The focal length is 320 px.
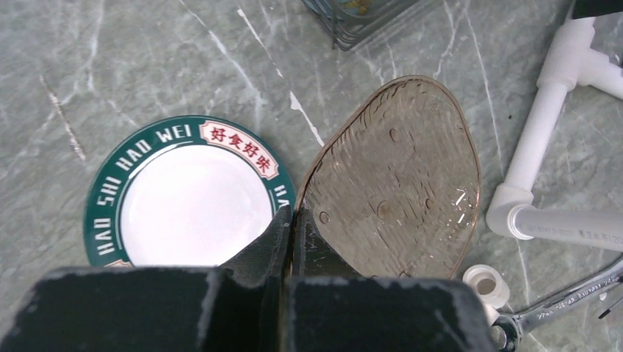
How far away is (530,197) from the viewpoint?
0.311m

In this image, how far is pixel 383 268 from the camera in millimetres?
178

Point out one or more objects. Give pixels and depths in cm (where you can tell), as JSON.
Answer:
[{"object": "brownish glass plate", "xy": [397, 176]}, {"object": "table", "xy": [147, 59], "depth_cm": 34.2}, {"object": "green-rimmed plate", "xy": [191, 202], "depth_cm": 31.5}]

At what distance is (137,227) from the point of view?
1.012 ft

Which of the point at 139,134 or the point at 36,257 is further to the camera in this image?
the point at 36,257

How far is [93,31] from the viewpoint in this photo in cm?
34.3

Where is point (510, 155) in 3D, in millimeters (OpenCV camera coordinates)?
(218, -24, 344)

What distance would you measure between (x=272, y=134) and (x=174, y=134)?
0.097 meters

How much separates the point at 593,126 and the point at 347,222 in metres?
0.359

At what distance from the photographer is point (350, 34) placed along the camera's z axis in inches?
13.00

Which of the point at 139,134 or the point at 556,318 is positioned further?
the point at 556,318

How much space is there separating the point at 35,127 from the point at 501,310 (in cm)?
53.0

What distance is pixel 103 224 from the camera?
11.75 inches

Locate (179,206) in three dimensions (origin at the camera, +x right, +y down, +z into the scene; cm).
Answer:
(-13.0, 2.8, 31.4)

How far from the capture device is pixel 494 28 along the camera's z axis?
1.162 ft

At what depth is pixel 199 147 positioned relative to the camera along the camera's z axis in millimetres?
314

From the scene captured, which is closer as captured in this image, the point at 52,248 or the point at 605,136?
the point at 52,248

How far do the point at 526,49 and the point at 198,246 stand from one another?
1.359ft
